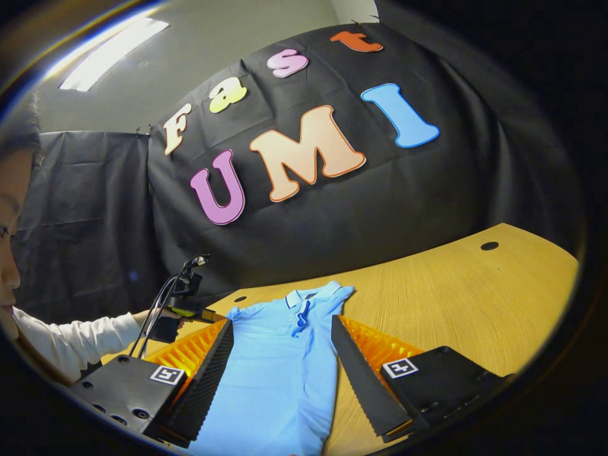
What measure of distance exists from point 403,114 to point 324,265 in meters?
0.668

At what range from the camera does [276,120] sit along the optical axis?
68.1 cm

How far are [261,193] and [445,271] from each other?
654 mm

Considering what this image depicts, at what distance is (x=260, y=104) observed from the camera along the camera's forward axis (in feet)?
2.286

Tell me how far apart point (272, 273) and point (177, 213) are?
23.54 inches

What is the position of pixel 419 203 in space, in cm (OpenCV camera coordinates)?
(36.4, -8.7, 55.7)

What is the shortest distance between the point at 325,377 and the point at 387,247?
19.97 inches

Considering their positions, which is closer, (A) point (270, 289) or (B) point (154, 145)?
(A) point (270, 289)

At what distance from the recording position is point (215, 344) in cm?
9.3

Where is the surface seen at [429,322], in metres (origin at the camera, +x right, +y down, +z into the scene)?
(0.206, 0.164, 0.241)

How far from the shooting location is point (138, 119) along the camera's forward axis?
82.4cm

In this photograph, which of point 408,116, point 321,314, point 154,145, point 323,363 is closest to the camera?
point 323,363

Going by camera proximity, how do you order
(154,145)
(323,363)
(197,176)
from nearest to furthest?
(323,363), (197,176), (154,145)

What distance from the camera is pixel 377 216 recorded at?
61.1 cm

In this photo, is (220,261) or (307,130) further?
(220,261)

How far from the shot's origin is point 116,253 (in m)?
0.671

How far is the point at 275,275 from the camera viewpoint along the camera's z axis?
77.4 cm

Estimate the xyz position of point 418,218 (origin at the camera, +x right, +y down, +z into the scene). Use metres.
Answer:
(0.362, -0.035, 0.566)

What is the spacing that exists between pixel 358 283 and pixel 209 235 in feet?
2.194

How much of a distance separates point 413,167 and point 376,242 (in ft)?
0.989

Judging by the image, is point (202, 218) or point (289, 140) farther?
point (202, 218)

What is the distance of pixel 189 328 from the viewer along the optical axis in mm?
466

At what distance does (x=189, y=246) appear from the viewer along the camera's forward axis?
89.7 centimetres
